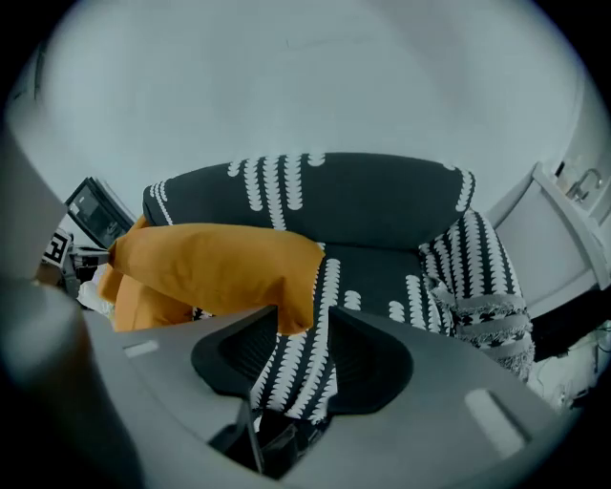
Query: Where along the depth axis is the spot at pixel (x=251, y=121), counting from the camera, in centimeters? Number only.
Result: 33.3
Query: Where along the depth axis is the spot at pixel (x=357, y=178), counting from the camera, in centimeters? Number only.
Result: 36.1
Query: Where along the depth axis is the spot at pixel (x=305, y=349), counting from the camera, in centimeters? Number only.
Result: 32.6
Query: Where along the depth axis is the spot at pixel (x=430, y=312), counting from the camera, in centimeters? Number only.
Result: 31.8
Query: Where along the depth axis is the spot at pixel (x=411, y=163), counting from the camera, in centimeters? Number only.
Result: 31.9
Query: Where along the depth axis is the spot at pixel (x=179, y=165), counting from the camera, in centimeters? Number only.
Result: 46.6
